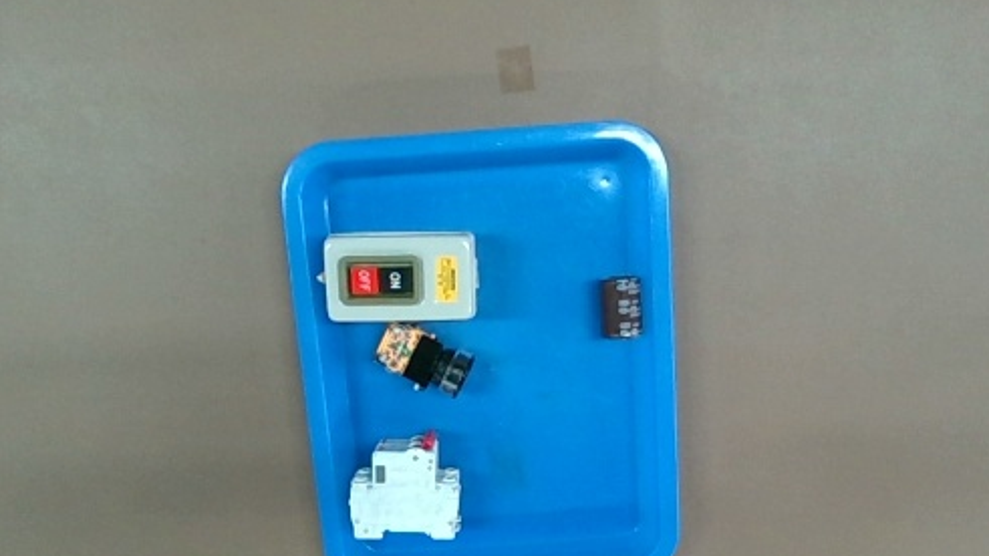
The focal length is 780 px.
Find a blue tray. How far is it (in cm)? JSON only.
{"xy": [560, 430], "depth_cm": 58.8}
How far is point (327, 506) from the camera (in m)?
0.565
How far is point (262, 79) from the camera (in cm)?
53.5
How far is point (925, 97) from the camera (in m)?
0.543
